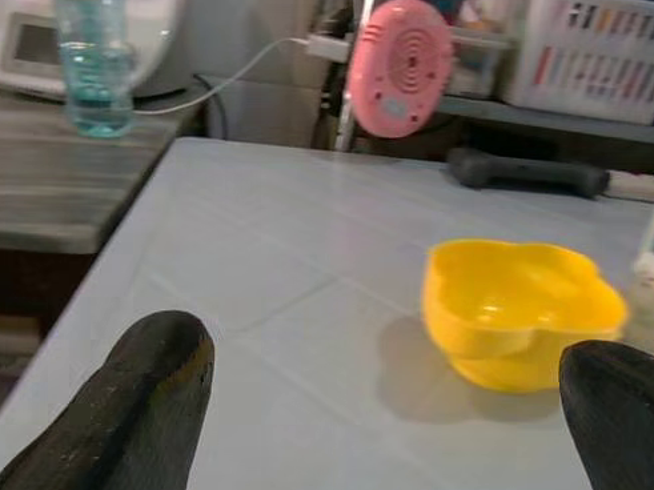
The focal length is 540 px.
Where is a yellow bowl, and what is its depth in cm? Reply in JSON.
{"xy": [508, 305], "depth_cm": 34.4}
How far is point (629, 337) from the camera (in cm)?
34.4
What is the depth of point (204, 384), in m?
0.095
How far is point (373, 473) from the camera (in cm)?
23.3
